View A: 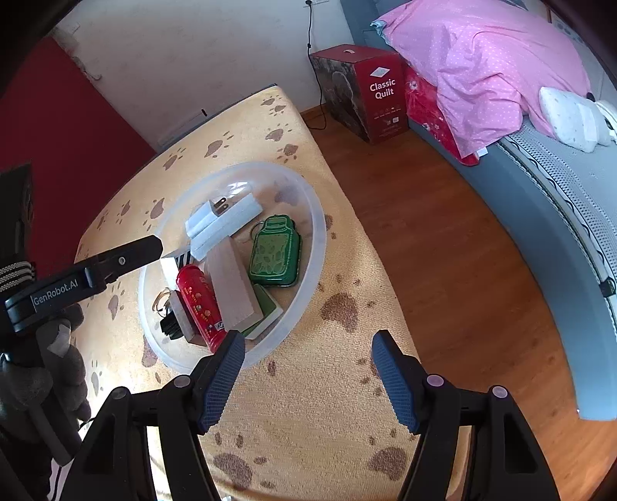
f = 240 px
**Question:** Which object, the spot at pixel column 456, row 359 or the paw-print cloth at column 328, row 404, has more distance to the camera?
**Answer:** the spot at pixel column 456, row 359

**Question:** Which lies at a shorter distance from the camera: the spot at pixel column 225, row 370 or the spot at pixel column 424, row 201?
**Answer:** the spot at pixel column 225, row 370

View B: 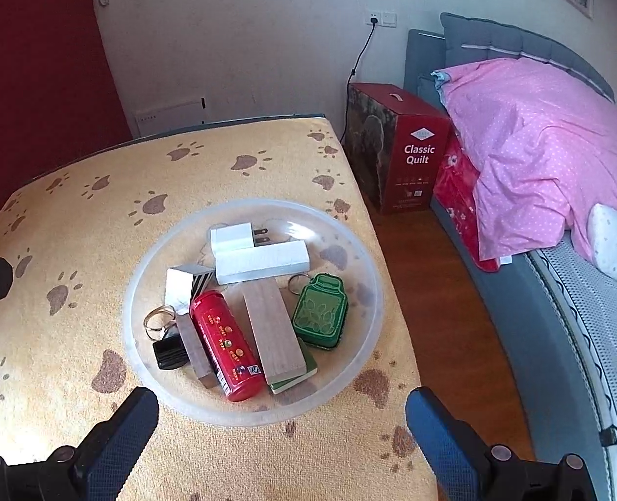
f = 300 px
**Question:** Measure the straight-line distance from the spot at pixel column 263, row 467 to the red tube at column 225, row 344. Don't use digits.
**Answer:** four inches

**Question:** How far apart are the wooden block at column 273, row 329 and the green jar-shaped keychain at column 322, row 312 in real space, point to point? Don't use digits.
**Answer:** two inches

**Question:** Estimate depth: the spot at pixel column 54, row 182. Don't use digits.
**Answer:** eighteen inches

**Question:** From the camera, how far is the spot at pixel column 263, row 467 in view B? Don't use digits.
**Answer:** seven inches

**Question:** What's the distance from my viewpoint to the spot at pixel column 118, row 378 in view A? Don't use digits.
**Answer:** nine inches

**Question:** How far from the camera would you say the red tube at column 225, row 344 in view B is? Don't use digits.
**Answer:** eight inches

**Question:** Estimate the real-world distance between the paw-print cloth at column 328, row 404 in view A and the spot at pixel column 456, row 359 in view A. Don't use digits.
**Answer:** thirty inches

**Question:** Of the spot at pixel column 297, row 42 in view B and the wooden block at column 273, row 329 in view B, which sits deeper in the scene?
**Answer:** the spot at pixel column 297, row 42 in view B

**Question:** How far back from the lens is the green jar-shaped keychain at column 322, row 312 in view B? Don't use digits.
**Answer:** ten inches

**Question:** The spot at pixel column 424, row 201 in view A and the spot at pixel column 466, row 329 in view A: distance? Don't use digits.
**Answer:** twenty-three inches

